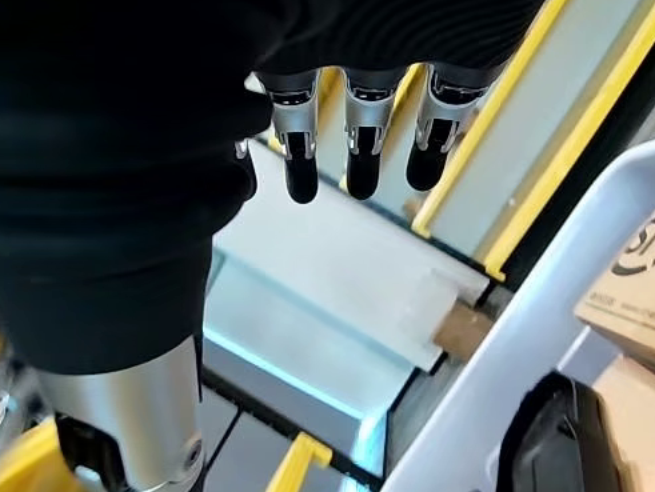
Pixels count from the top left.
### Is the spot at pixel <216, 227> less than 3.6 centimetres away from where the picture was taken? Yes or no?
no

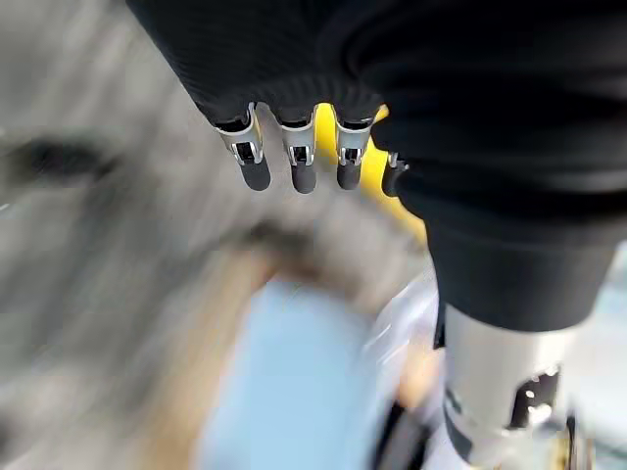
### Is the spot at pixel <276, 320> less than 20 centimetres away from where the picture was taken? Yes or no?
no

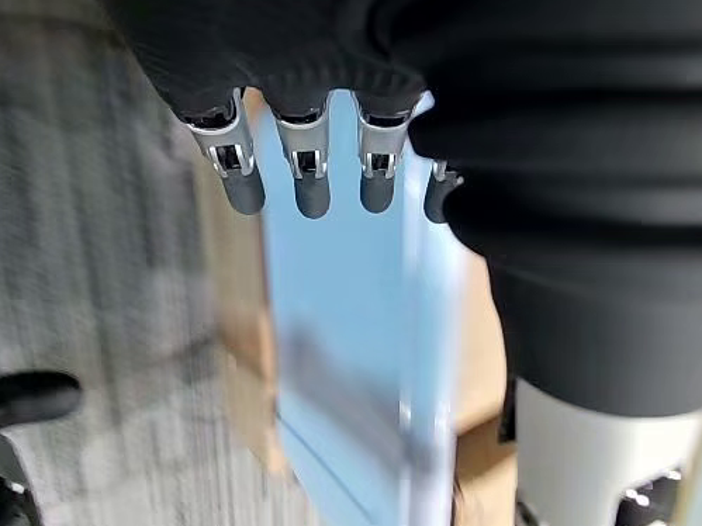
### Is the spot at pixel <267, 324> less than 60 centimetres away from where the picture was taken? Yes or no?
yes

